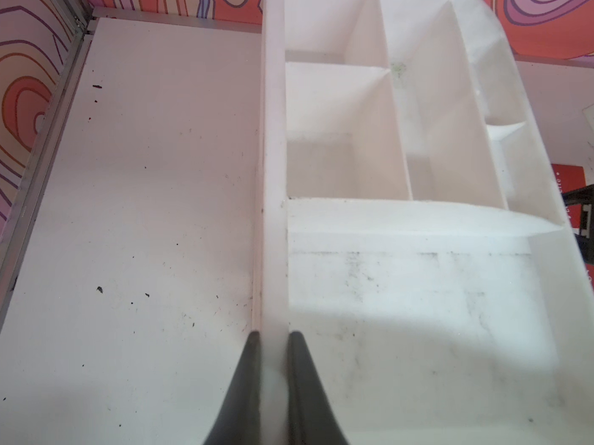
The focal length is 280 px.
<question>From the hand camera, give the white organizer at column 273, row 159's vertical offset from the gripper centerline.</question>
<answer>Up: 4.9 centimetres.</answer>
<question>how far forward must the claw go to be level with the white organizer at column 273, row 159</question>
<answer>Approximately 3.8 centimetres.</answer>
